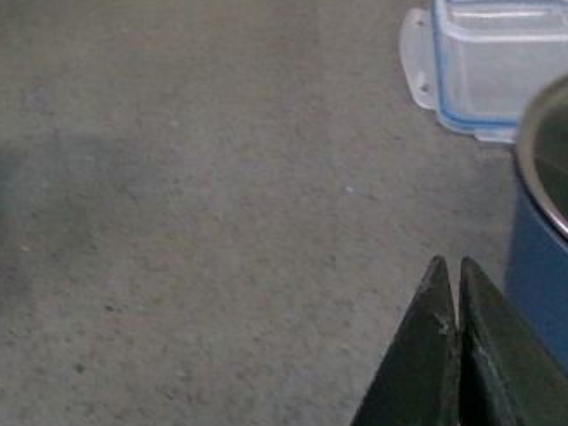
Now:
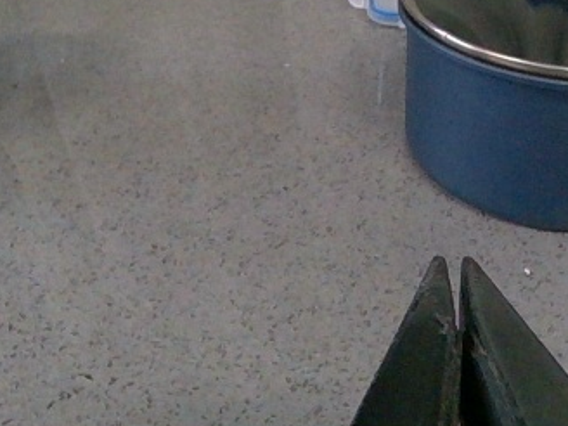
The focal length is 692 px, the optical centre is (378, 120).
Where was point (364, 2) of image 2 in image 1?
[432, 101]
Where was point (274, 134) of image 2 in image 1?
[345, 299]
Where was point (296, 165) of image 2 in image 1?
[377, 352]
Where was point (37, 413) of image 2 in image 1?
out of view
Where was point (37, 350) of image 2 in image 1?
out of view
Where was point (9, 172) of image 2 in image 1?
[31, 355]
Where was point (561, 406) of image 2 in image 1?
on the gripper
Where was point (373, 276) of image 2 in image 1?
out of view
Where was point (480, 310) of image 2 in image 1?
on the gripper
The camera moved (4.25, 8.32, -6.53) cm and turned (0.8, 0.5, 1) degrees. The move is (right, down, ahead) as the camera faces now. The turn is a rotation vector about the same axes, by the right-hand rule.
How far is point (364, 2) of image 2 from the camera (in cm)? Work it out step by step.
Same point in image 1: (432, 101)
Lens distortion: small
With the camera's turn undone = (432, 101) rotated by (-0.8, -0.5, -1) degrees = (426, 110)
Parallax in y = 110 - 2 = 108 px
Pixels from centre = 110 - 120 = -10 px
Depth = (focal length × move down - pixels from centre × move ahead) / parallax = (692 × 8.32 - (-10) × (-6.53)) / 108 = (5757.44 - 65.3) / 108 = 5692.14 / 108 = 52.7 cm
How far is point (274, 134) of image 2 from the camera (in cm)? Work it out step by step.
Same point in image 1: (345, 299)
Lens distortion: small
With the camera's turn undone = (345, 299) rotated by (-0.8, -0.5, -1) degrees = (342, 310)
Parallax in y = 310 - 134 = 176 px
Pixels from centre = 310 - 120 = 190 px
Depth = (focal length × move down - pixels from centre × move ahead) / parallax = (692 × 8.32 - 190 × (-6.53)) / 176 = (5757.44 - (-1240.7)) / 176 = 6998.14 / 176 = 39.8 cm
